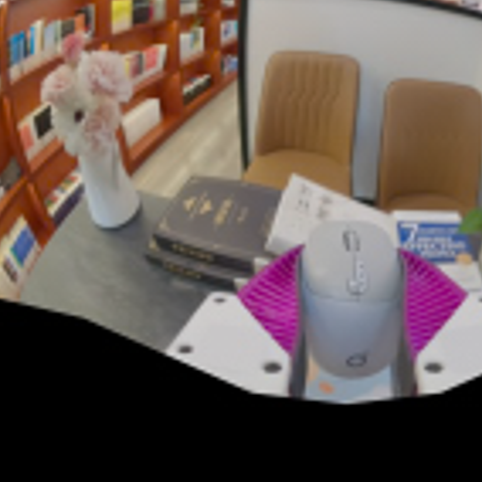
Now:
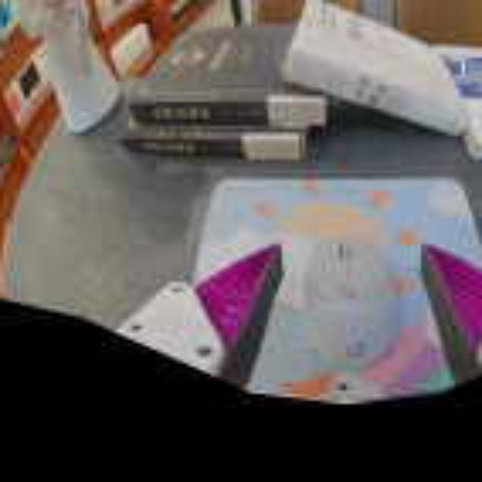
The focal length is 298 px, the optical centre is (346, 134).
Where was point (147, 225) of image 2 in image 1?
[163, 321]
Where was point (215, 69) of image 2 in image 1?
[218, 224]
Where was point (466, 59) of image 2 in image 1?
[418, 224]
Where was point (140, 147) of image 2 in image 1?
[159, 264]
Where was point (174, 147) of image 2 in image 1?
[185, 272]
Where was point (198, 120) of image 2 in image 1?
[204, 260]
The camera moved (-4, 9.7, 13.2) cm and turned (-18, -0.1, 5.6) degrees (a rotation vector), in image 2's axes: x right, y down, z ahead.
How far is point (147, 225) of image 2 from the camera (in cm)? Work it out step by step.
In image 1: (163, 321)
Lens distortion: too large to triangulate
Depth ≈ 23.9 cm
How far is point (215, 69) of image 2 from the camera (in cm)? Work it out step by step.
In image 1: (218, 224)
Lens distortion: too large to triangulate
Depth ≈ 31.3 cm
